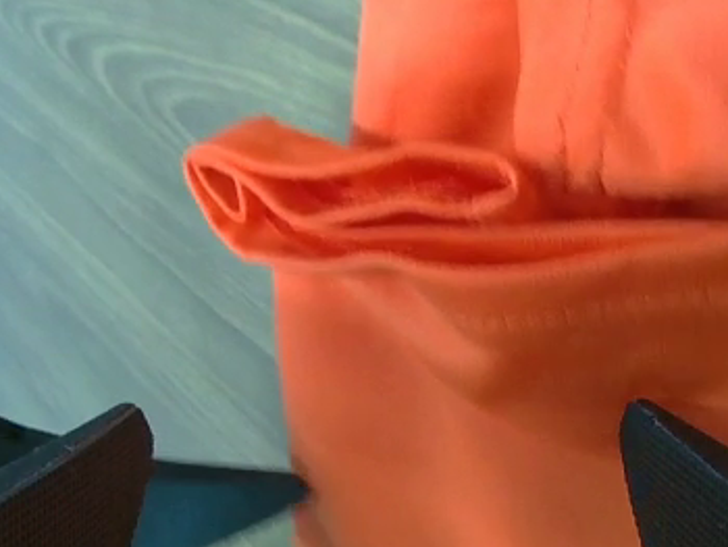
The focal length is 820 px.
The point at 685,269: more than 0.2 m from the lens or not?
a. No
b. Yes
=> a
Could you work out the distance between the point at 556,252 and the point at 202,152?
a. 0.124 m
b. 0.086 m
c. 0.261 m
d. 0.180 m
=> b
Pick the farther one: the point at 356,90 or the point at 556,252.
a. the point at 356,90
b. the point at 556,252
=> a
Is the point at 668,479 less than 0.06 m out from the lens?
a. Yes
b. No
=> b
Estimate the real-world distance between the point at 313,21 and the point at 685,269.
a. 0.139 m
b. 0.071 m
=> a
